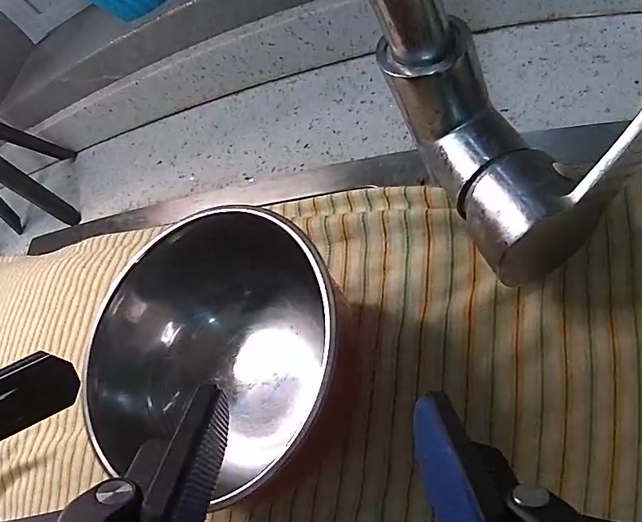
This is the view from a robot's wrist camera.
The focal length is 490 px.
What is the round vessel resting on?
It is resting on a yellowish cloth with colored stripes.
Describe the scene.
A round metal vessel with a shiny, dark-looking interior and a reddish outside sits on a yellowish striped cloth, with gripper parts around it. A metal faucet is at the upper right, in front of a pale speckled surface. Some black leg-like pieces show at the left edge.
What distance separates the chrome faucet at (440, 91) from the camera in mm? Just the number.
157
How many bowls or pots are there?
There is one.
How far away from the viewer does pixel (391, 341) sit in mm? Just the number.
187
